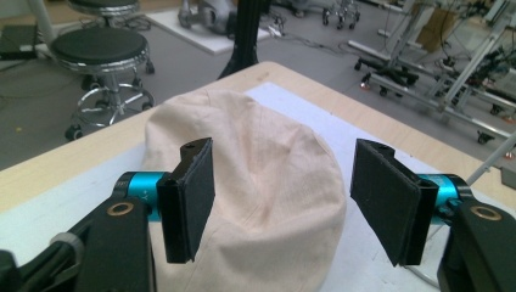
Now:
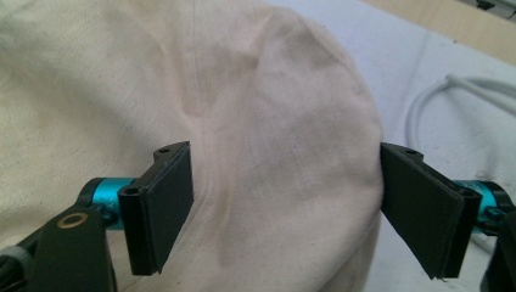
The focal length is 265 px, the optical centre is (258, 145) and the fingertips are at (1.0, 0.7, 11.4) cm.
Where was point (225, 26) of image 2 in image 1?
[275, 130]
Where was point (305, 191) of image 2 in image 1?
[306, 204]
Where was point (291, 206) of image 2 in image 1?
[299, 211]
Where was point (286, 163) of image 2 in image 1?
[299, 192]
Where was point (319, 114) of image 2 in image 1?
[315, 173]
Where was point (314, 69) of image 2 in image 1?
[316, 155]
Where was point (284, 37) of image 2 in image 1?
[304, 140]
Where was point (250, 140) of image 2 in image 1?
[284, 182]
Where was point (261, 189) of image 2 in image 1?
[286, 202]
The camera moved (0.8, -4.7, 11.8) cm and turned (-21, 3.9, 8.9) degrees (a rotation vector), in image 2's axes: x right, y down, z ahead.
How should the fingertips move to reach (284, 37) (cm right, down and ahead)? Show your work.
In image 1: (304, 140)
Lens distortion: small
Without the rotation = (304, 140) rotated by (21, -3.9, -8.9) degrees = (279, 32)
Disparity in x = 279 - 284 = -5 px, too small to triangulate
Depth ≈ 15.7 cm
Right of the camera = (x - centre x) * depth / focal length = (284 - 258) * 15.7 / 265 = 1.5 cm
Down from the camera = (y - centre y) * depth / focal length = (37 - 145) * 15.7 / 265 = -6.4 cm
Offset = (right, down, depth) - fingertips = (1.5, -6.4, 15.7) - (1.0, 0.7, 11.4) = (0.5, -7.1, 4.3) cm
Would the fingertips close on that exact spot? no
